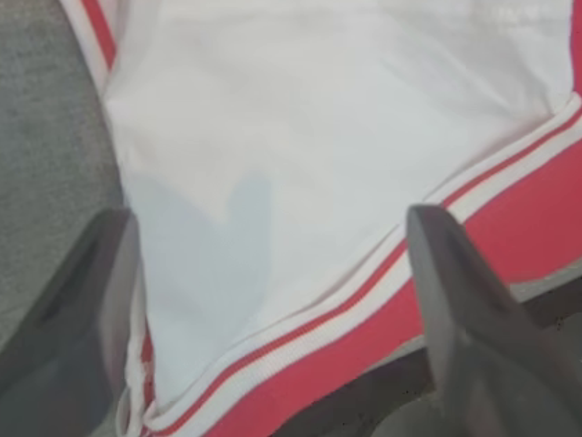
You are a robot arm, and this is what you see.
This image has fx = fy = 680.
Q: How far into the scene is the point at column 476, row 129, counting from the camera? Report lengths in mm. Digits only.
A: 195
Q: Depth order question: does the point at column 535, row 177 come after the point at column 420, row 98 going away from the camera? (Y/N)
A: Y
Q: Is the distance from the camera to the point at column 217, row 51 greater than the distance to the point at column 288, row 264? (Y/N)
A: N
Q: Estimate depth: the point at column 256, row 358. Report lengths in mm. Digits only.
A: 205
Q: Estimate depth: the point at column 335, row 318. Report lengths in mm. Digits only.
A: 209
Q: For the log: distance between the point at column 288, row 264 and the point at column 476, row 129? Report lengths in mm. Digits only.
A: 66
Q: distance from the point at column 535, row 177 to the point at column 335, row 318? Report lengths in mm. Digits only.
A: 76
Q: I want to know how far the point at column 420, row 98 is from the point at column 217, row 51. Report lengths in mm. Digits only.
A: 58
